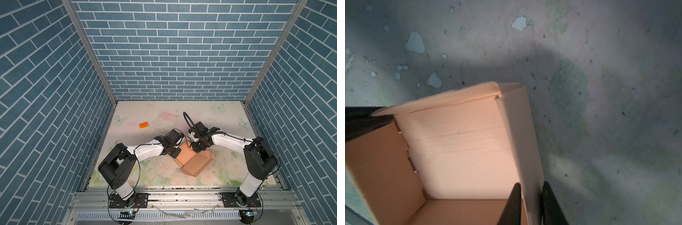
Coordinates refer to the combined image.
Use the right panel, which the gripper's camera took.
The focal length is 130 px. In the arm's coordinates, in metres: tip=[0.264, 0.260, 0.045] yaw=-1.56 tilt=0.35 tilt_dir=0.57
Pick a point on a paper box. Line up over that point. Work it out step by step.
Paper box: pixel (465, 143)
Going straight down, the gripper lands at: (528, 189)
Gap right in the picture ≈ -0.064 m
Gap up in the picture ≈ 0.020 m
Picture right, in the arm's axes = (cos(yaw), sin(yaw)) = (cos(-1.56), sin(-1.56)) = (0.011, -1.000)
Picture up, in the arm's axes = (-sin(yaw), cos(yaw)) = (1.000, 0.011)
Move = gap right * picture right + gap up * picture up = -0.064 * (0.011, -1.000) + 0.020 * (1.000, 0.011) = (0.019, 0.064) m
Target = tip + move = (0.264, 0.260) + (0.019, 0.064) = (0.283, 0.324) m
Distance to move = sqrt(0.019^2 + 0.064^2) = 0.067 m
Lined up before moving (within 0.02 m)? 0.067 >= 0.02, so no
